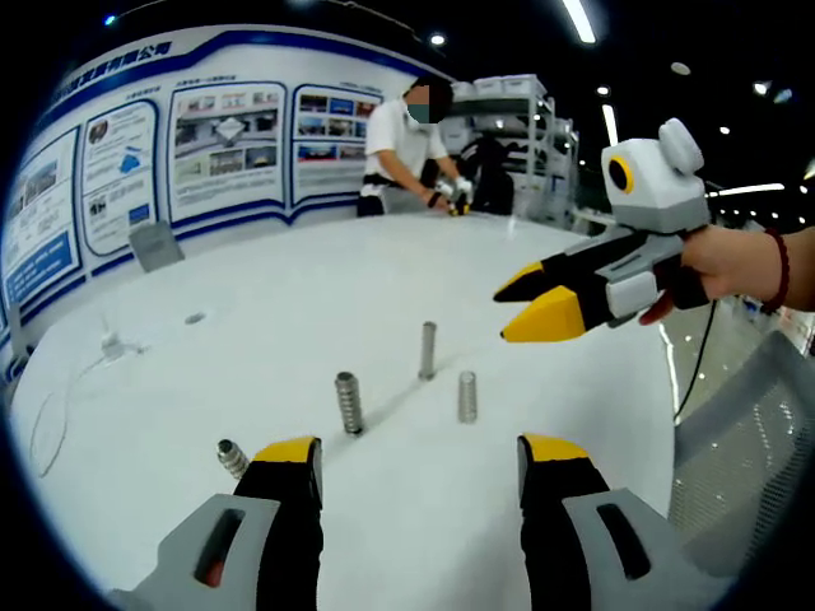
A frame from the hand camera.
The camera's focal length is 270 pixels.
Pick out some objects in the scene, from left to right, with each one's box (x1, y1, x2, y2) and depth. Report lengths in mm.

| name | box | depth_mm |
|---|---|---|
| metal bolt | [218, 439, 250, 480] | 108 |
| metal bolt | [335, 372, 364, 437] | 169 |
| metal bolt | [419, 322, 437, 381] | 231 |
| white storage box | [439, 117, 474, 154] | 2218 |
| white storage box | [452, 81, 476, 99] | 1888 |
| metal bolt | [458, 372, 478, 424] | 219 |

